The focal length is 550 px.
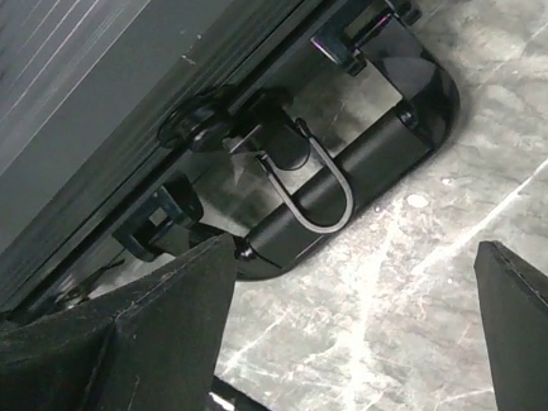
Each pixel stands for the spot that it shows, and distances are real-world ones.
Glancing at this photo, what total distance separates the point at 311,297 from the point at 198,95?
12.5cm

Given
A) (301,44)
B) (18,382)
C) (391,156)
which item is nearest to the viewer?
(18,382)

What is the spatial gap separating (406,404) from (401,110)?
13.8cm

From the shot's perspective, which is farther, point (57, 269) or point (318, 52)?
point (57, 269)

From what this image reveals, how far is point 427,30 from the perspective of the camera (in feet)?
0.718

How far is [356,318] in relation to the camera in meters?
0.258

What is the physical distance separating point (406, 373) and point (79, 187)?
16.1 cm

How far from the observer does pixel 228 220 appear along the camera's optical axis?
0.281 metres

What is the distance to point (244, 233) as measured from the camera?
27.8 cm

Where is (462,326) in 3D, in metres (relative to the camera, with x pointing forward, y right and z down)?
(0.235, 0.083, 0.054)

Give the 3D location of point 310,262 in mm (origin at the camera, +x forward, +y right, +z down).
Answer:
(264, 18, 27)

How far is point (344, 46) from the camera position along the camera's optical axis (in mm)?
187

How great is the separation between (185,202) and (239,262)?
1.49 inches

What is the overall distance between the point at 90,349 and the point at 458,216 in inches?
7.01

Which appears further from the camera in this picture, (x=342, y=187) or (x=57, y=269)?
(x=57, y=269)

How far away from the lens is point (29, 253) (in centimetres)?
21.8

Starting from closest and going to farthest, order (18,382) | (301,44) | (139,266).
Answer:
(18,382) < (301,44) < (139,266)

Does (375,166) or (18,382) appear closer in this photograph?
(18,382)

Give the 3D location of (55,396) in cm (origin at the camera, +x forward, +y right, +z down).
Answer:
(7.4, -2.6, 2.3)

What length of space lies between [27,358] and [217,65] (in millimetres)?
114

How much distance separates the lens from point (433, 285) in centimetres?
23.8

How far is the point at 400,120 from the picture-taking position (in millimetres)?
208

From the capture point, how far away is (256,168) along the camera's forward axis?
0.268 m
